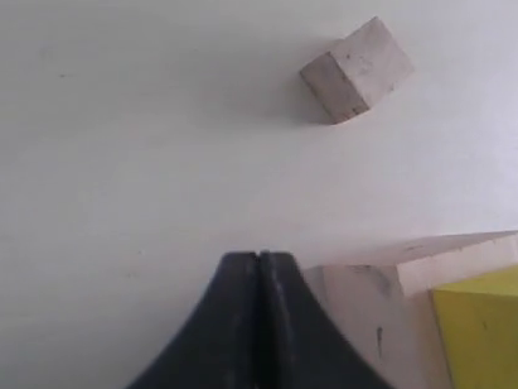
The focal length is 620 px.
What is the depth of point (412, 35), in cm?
39.7
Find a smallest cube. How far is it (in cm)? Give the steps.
Pixel: (364, 66)
Edges: (319, 99), (398, 44)
Span in the image = sqrt((398 - 319)**2 + (99 - 44)**2) = 96 px
Actual span ~ 5.3 cm
Depth = focal length * actual span / span in the image = 620 * 5.3 / 96 = 34.2 cm
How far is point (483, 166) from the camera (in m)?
0.394
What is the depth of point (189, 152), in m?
0.332
